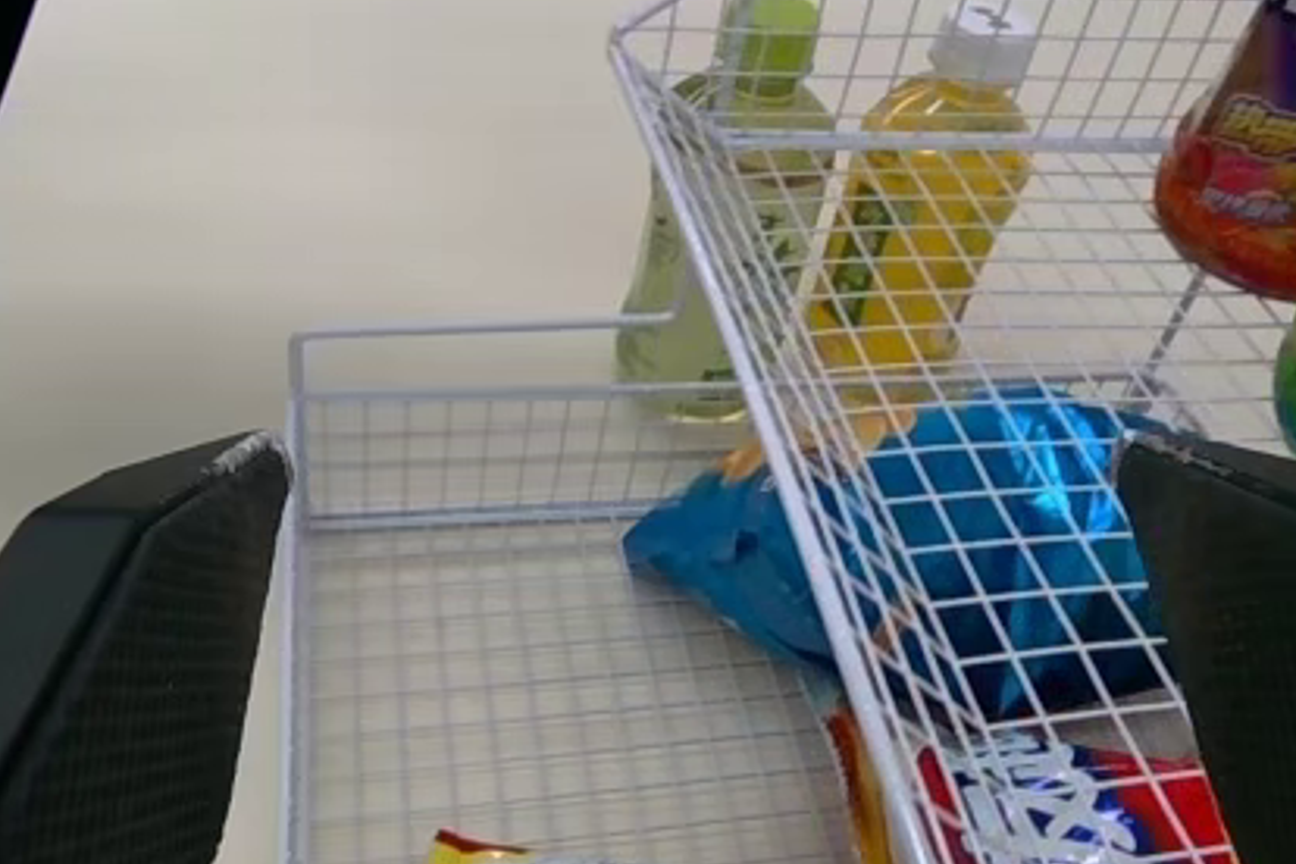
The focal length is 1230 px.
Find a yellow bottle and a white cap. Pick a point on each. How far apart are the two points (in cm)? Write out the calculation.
Yellow bottle: pixel (918, 211), depth: about 38.9 cm
White cap: pixel (981, 45), depth: about 37.2 cm
Gap in the image plane: about 5.1 cm
Depth gap = 38.9 - 37.2 = 1.7 cm
Straight-line distance = sqrt(gap in the image plane^2 + depth gap^2) = sqrt(5.1^2 + 1.7^2) = 5.4 cm
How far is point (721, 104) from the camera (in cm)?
31.9
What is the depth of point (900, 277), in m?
0.405
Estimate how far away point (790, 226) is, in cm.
38.0
